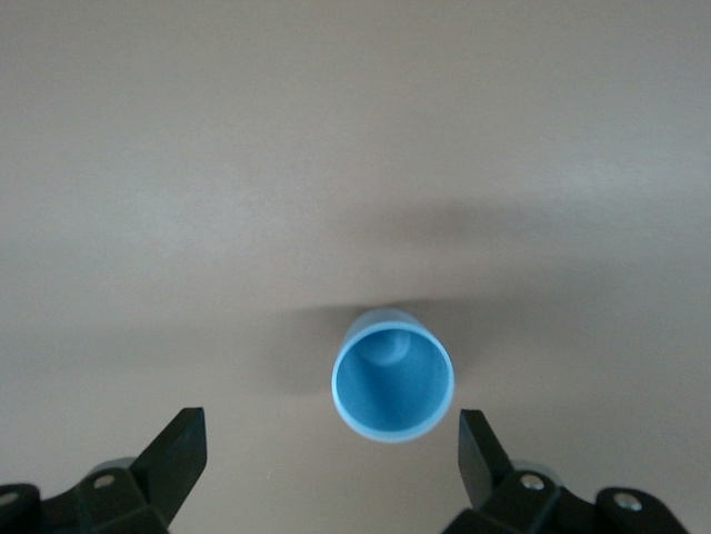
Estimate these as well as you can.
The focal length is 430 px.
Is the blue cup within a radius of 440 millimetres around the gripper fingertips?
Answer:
yep
